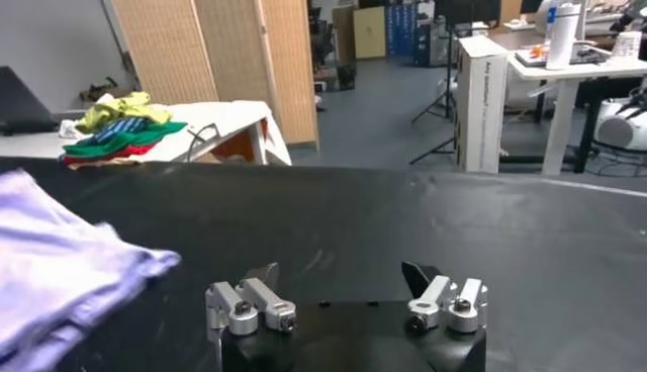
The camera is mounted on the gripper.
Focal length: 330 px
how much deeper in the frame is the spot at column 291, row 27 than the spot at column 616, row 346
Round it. 7 feet
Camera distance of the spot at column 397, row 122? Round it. 11 feet
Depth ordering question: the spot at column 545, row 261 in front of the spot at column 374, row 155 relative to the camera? Yes
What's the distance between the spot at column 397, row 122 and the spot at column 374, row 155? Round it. 3 feet
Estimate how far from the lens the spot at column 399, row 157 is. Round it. 9 feet
